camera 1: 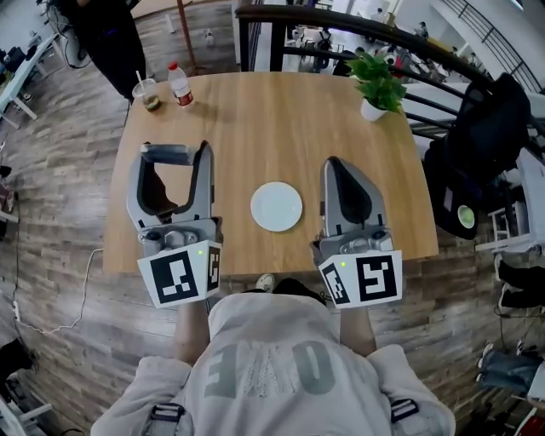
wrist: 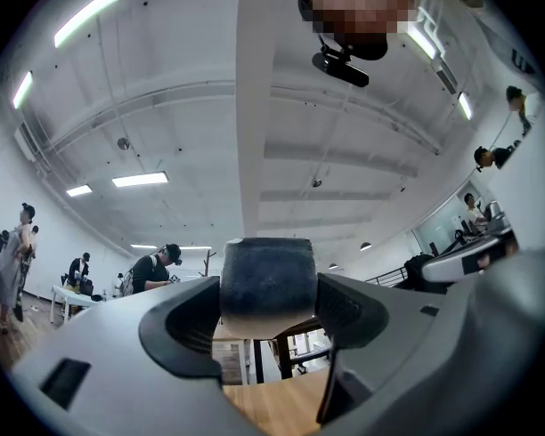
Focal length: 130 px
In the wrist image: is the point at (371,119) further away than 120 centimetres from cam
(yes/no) yes
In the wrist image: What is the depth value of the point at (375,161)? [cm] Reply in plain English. About 303 centimetres from the camera.
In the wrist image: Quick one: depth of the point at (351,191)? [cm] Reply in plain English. About 404 centimetres from the camera.
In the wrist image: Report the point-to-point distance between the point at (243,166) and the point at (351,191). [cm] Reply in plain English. Just about 412 centimetres.
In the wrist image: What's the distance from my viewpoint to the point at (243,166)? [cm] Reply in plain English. Around 107 centimetres.
